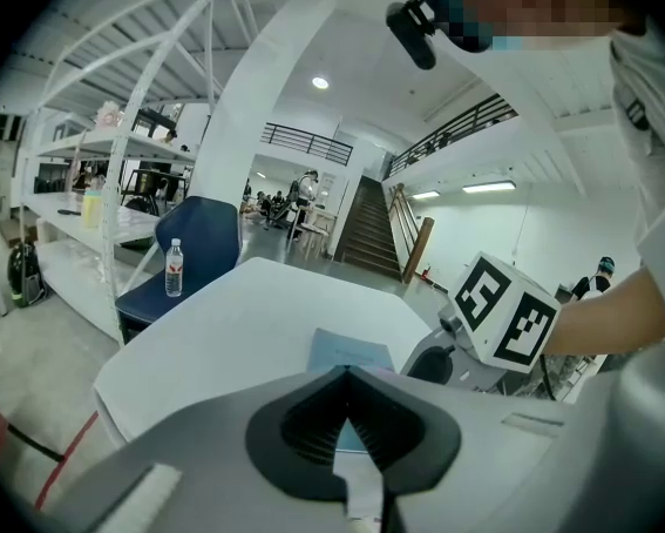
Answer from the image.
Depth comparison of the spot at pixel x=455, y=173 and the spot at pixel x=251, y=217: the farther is the spot at pixel x=251, y=217.
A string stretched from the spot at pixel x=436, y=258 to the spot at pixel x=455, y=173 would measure 1.8 meters.
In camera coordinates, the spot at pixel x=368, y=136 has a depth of 4.6 meters.
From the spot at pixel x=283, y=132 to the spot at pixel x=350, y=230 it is 4.4 meters.
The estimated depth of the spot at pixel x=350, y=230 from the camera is 2.8 meters.
